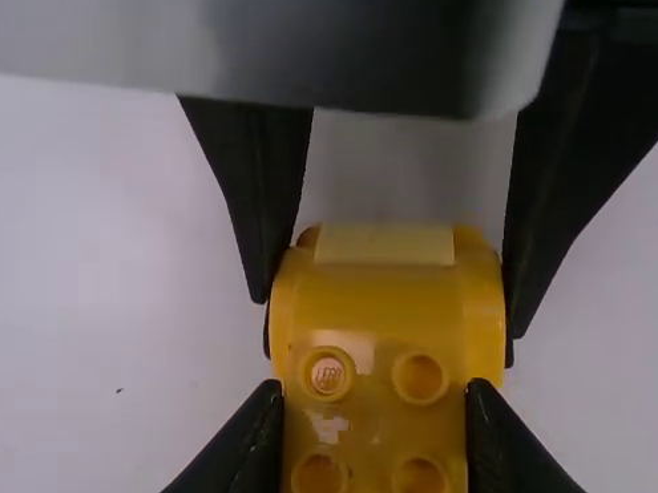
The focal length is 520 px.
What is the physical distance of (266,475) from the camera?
0.081 m

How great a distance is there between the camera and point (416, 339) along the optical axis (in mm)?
96

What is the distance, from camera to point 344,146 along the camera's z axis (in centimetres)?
16.3

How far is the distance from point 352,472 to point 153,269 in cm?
9.8

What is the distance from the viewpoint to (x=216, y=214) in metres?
0.164

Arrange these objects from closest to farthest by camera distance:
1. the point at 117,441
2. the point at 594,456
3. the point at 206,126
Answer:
the point at 206,126 → the point at 594,456 → the point at 117,441

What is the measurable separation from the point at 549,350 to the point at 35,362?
0.149m

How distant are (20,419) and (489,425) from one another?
0.142m

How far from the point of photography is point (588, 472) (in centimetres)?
13.0

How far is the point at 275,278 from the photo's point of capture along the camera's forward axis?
122 mm

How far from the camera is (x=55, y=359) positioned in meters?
0.161

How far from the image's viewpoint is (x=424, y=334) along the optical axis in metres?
0.096

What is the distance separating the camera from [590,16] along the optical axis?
7.2 centimetres

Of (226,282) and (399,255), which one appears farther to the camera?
(226,282)

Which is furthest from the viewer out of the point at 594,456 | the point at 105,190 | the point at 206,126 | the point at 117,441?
the point at 105,190

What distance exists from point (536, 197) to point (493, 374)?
0.118 feet

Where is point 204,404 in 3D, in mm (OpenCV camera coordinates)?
(-35, 44, 150)

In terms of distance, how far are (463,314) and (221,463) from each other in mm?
54

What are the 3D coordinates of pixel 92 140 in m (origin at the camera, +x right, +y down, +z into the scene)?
(-0.079, -0.036, 0.178)

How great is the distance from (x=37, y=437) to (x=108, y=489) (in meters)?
0.026

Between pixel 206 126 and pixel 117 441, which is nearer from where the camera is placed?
pixel 206 126

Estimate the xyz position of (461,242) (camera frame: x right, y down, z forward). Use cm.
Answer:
(3.2, -0.1, 12.3)
